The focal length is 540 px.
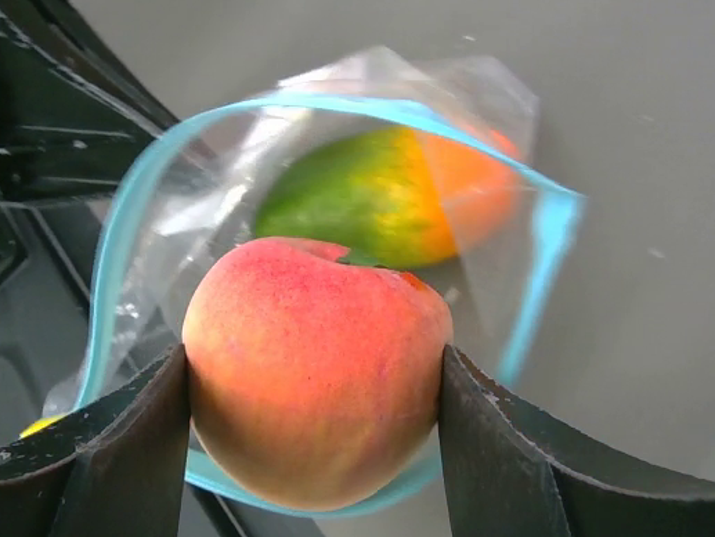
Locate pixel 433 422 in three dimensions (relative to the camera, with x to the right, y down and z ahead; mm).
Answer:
(19, 39, 136)

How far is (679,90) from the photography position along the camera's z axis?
10.22 inches

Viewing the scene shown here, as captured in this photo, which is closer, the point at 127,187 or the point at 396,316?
the point at 396,316

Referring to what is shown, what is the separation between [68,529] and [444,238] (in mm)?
191

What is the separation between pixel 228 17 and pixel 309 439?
1.040 feet

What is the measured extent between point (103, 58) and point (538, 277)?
0.201 metres

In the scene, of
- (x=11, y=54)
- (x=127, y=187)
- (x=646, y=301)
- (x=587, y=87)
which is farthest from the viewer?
(x=587, y=87)

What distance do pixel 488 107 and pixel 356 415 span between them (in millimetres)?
213

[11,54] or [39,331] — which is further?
[39,331]

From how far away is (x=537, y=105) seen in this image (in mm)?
276

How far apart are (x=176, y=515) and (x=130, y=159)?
0.139 meters

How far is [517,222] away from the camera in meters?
0.261

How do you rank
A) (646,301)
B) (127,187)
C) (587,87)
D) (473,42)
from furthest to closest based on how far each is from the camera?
1. (473,42)
2. (587,87)
3. (646,301)
4. (127,187)

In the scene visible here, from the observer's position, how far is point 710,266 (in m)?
0.234

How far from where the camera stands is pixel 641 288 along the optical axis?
238 millimetres

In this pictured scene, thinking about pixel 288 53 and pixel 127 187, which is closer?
pixel 127 187

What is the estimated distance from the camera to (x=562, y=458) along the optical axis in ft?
0.253

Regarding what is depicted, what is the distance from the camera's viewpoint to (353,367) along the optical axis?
4.74 inches

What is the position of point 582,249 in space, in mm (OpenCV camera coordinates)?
(102, -8, 250)

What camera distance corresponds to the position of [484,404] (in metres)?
0.102

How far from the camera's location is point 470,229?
9.67 inches

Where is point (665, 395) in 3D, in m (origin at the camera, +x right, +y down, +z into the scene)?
(0.126, 0.052, 0.223)
